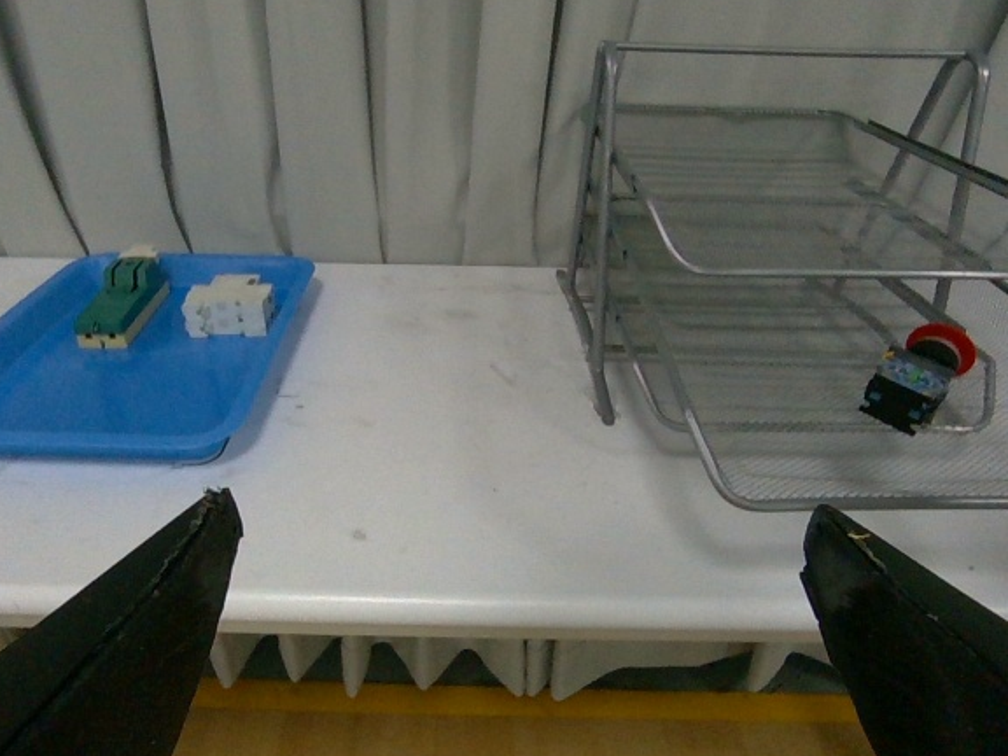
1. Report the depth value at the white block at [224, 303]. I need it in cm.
64.7 cm
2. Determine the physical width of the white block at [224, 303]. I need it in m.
0.083 m
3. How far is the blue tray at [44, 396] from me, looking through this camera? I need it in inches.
22.3 in
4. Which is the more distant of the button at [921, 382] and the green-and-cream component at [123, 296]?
The green-and-cream component
